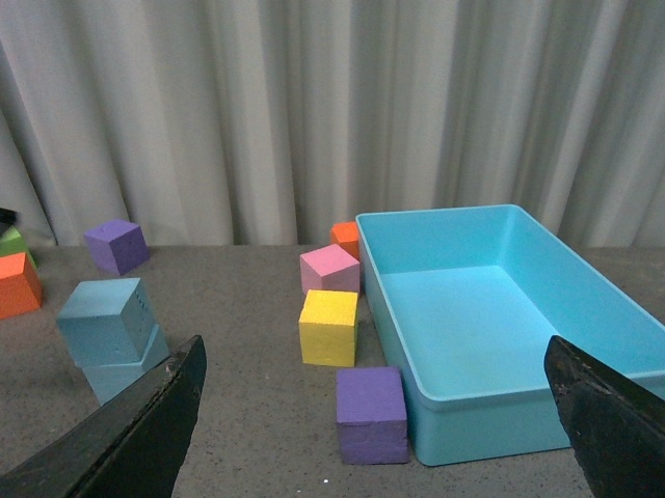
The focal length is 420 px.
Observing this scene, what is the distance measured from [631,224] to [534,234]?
25.6 centimetres

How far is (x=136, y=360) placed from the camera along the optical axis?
384 millimetres

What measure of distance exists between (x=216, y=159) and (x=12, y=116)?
30.9cm

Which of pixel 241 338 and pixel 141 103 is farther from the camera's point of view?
pixel 141 103

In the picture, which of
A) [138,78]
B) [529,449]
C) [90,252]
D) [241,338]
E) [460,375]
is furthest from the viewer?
[90,252]

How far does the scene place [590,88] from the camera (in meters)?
0.583

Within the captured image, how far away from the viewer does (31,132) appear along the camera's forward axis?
620 millimetres

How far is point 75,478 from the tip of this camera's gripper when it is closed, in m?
0.062

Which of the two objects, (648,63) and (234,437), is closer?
(234,437)

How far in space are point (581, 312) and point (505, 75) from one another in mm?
358

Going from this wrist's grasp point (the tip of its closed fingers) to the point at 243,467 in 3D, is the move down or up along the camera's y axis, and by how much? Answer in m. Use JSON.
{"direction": "down", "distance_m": 0.166}

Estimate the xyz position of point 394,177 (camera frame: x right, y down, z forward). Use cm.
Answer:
(10.5, -13.0, 70.8)

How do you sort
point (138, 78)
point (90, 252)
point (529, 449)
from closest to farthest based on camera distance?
1. point (529, 449)
2. point (138, 78)
3. point (90, 252)

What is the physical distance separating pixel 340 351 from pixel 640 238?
1.900 feet

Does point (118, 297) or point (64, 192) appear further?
point (64, 192)

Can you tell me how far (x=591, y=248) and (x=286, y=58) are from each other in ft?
1.882

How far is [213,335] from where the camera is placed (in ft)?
1.671

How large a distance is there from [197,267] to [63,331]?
0.294 metres

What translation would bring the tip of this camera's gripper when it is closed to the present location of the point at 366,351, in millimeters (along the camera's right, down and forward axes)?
(31, 91, 383)

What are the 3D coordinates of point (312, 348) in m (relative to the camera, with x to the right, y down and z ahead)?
(-0.023, 0.103, 0.454)

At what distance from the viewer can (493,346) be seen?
19.11 inches

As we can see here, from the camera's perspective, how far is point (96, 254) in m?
0.633

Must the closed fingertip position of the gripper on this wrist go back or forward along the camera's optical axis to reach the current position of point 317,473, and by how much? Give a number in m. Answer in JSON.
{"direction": "forward", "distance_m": 0.256}

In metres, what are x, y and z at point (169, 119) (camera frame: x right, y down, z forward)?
(-0.234, -0.193, 0.591)

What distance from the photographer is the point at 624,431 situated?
7.5 cm

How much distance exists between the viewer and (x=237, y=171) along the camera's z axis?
0.674 metres

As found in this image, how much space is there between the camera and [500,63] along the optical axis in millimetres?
603
